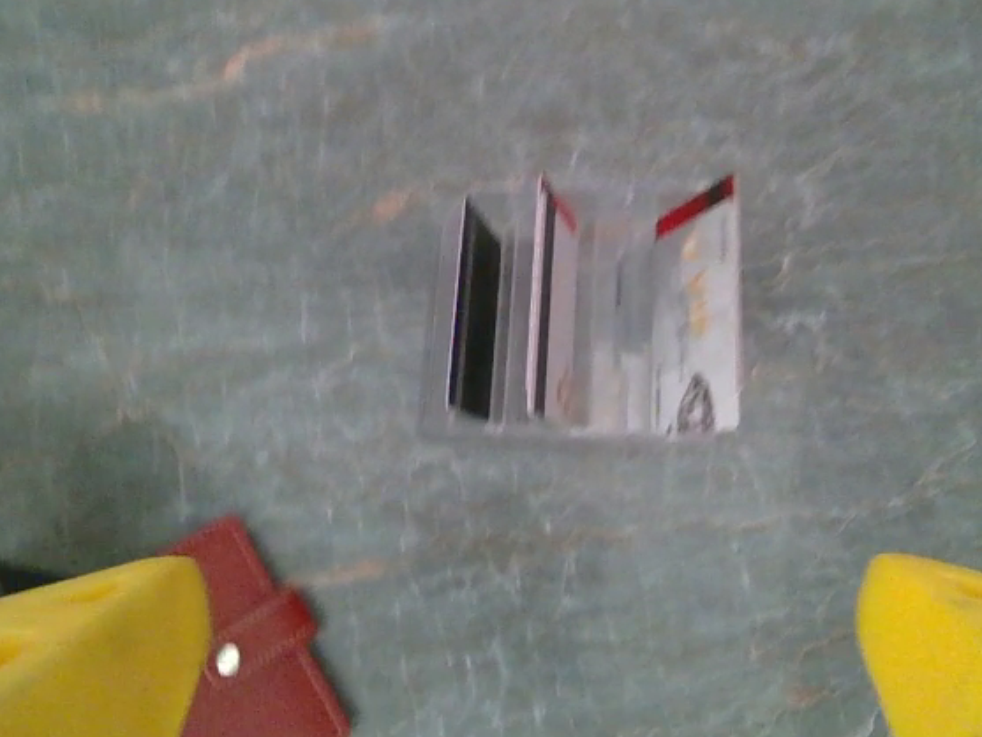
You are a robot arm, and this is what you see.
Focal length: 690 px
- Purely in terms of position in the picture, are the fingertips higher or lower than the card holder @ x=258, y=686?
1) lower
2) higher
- 2)
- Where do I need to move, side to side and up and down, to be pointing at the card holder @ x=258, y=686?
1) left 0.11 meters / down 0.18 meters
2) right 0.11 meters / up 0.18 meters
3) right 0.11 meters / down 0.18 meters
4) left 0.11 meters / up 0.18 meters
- 1)
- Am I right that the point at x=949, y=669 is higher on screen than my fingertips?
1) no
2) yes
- 1)
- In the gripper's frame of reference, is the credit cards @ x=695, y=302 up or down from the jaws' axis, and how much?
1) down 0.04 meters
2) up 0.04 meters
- 1)
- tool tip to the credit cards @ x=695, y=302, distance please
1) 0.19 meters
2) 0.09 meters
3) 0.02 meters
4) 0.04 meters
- 1)
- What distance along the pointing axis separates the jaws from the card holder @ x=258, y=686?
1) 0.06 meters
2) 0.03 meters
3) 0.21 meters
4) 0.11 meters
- 4)
